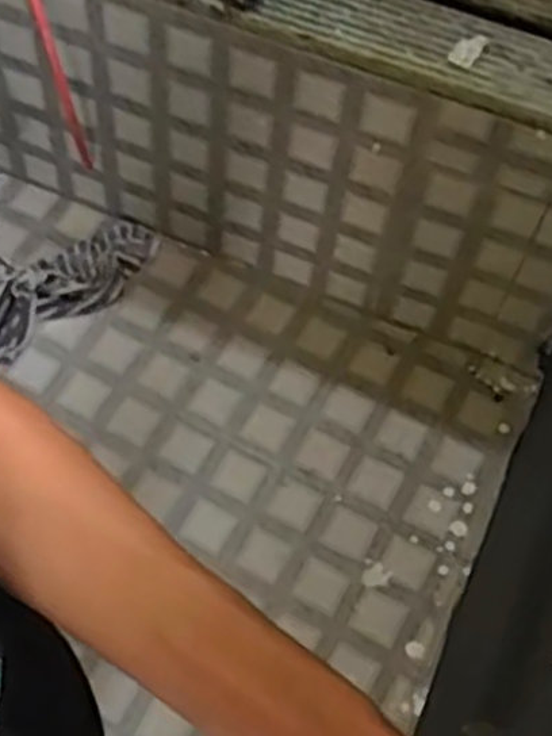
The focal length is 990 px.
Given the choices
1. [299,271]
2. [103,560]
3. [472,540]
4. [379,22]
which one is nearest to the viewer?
[103,560]

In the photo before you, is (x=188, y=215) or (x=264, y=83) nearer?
(x=264, y=83)

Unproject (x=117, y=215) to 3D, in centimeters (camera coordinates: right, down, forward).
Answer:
(-28.9, -27.4, 180.5)

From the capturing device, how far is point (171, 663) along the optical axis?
404mm

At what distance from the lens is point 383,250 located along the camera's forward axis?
1602 mm

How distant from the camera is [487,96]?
1.309m

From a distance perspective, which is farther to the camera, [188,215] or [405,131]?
[188,215]

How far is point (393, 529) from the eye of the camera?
1.573m

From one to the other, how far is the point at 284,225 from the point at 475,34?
0.442 meters

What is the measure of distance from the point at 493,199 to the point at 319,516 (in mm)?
548

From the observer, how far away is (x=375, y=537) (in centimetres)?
157.0

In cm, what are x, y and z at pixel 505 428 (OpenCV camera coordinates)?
(38.3, 10.4, 169.7)

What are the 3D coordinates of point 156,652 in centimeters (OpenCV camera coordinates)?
(-5.0, 11.9, 40.5)

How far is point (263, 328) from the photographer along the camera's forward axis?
1.754 meters

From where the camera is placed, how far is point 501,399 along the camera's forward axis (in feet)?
5.615

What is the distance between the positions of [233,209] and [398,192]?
31.4 centimetres

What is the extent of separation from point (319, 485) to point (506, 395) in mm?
360

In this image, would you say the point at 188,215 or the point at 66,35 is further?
the point at 188,215

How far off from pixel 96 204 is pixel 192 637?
1.494 meters

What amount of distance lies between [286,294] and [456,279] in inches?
12.69

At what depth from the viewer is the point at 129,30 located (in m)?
1.429

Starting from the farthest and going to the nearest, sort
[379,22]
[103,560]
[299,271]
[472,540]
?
[299,271] → [472,540] → [379,22] → [103,560]

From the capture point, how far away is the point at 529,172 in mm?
1384
